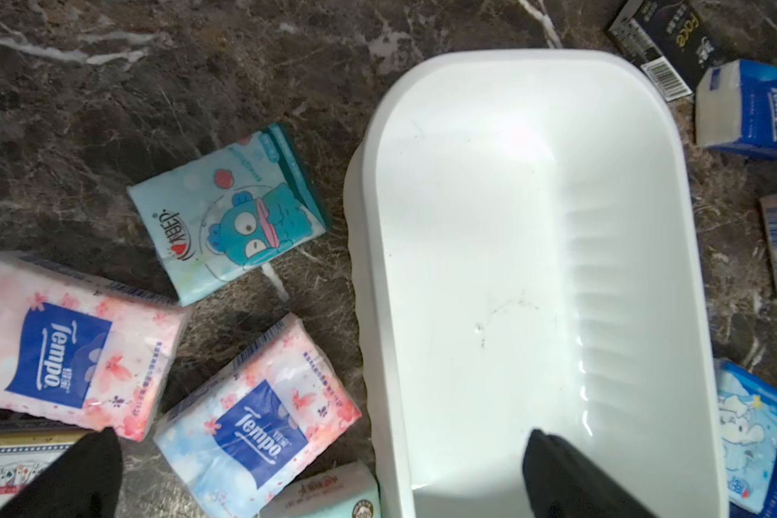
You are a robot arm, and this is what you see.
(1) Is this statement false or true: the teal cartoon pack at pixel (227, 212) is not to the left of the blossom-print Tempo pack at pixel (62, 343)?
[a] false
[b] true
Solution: [b]
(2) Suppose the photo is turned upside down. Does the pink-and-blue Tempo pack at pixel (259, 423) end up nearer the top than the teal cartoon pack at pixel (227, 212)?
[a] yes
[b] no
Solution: [a]
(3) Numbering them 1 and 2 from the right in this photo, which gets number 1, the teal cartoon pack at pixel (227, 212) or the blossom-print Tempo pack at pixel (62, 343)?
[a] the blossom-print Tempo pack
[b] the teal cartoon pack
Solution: [b]
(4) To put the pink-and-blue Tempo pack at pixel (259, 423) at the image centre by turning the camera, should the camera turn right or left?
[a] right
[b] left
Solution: [b]
